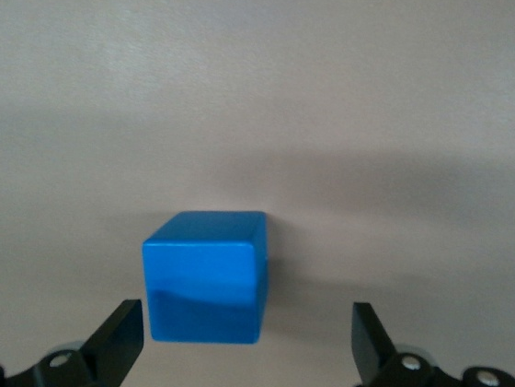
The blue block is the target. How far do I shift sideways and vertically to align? left 18 millimeters / up 27 millimeters
